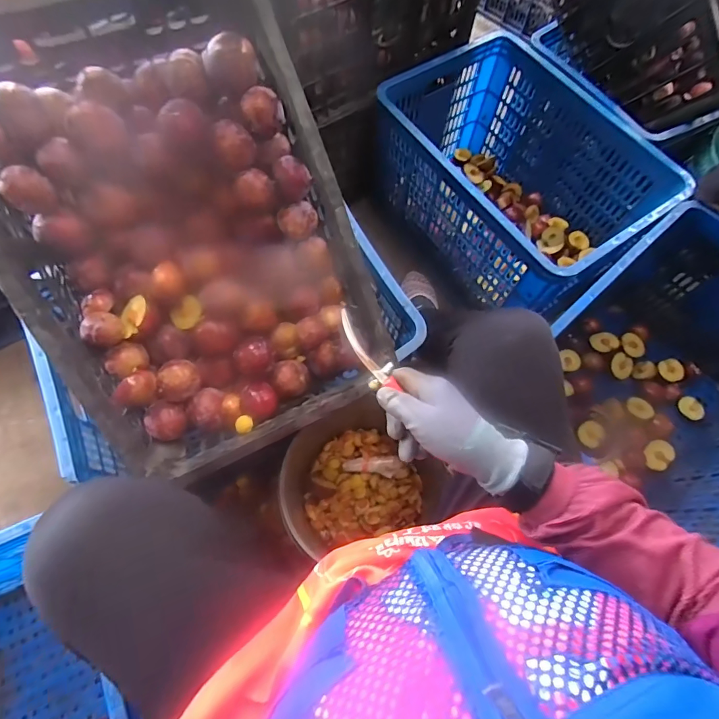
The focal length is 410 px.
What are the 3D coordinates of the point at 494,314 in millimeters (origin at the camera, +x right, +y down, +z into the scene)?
(171, -57, 518)

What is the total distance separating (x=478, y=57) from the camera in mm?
917

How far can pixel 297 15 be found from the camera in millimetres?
612

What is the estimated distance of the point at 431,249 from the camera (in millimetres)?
986

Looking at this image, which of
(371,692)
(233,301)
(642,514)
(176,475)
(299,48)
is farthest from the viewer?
(299,48)

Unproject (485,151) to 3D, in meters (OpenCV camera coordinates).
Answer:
(0.341, -0.561, 1.109)

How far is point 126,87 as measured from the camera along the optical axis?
48.3 cm

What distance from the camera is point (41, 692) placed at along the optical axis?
0.68 m

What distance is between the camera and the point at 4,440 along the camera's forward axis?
90.2cm

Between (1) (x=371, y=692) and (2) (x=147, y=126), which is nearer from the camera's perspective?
(1) (x=371, y=692)

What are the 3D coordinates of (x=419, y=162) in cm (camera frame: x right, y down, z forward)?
(12.2, -40.3, 83.8)

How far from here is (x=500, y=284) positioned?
0.83 metres

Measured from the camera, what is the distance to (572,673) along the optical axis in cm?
20.0

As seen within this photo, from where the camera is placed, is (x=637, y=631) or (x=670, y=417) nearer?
(x=637, y=631)

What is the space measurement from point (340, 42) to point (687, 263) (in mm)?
786

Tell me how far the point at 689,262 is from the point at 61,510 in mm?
1081

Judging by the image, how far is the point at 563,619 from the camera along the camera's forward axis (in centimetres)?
23.4

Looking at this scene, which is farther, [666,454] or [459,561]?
[666,454]

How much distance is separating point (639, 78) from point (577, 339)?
0.53 m

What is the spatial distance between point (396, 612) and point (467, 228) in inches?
28.30

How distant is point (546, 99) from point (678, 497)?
33.27 inches

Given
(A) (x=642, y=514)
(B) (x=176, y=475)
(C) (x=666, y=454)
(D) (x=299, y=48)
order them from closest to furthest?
(A) (x=642, y=514) < (B) (x=176, y=475) < (D) (x=299, y=48) < (C) (x=666, y=454)

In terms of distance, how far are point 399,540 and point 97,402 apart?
1.156ft
